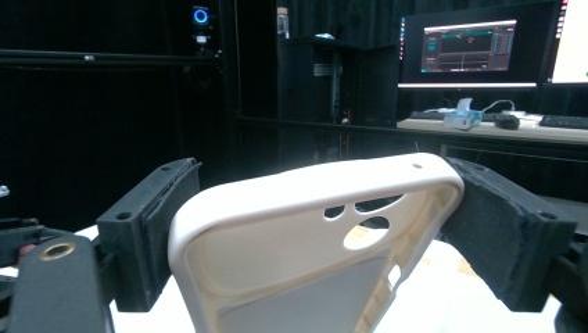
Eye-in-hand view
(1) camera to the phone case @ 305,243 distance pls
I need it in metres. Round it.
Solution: Roughly 0.09 metres
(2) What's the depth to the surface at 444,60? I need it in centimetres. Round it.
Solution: Roughly 150 centimetres
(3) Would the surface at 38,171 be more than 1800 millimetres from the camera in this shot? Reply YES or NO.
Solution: NO
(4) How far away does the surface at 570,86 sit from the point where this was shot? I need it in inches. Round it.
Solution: Roughly 51 inches
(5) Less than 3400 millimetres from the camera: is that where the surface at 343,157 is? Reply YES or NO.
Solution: YES
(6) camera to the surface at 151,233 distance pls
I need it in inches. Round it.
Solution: Roughly 3 inches
